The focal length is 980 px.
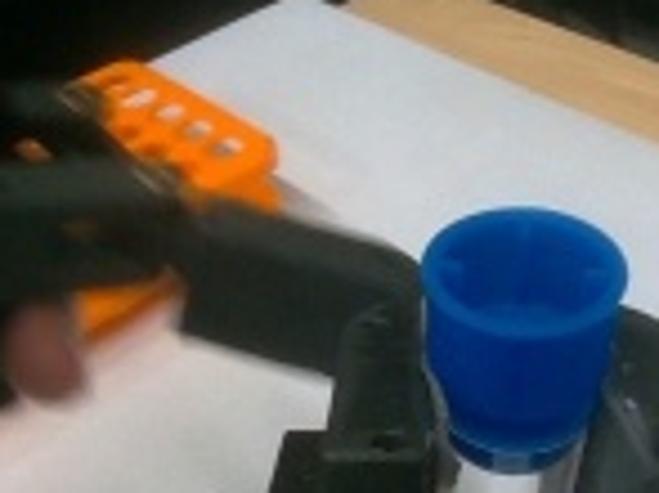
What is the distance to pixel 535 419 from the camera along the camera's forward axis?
69 millimetres

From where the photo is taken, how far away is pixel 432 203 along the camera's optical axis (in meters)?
0.46

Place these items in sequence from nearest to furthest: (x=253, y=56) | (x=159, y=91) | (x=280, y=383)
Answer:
(x=280, y=383) < (x=159, y=91) < (x=253, y=56)

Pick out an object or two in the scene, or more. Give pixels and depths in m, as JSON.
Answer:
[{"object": "blue cap", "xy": [526, 333], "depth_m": 0.065}]

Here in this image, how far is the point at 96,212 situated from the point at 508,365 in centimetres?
9.0

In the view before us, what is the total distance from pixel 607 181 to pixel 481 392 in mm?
404

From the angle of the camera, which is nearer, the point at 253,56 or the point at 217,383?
the point at 217,383

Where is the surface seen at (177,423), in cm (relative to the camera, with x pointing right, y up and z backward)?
(-5.6, -6.7, -36.6)

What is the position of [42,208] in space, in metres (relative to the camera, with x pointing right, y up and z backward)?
(-0.039, 0.005, -0.138)

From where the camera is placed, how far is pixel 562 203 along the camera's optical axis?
0.44m

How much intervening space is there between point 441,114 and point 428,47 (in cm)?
11.3

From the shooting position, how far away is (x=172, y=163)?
42.3 centimetres

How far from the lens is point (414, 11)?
2.151 ft

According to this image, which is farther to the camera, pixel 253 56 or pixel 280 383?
pixel 253 56

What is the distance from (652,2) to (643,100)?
1.14 meters

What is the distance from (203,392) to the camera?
37.7 cm

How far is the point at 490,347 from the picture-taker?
0.07 meters

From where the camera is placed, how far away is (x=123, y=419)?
1.221ft
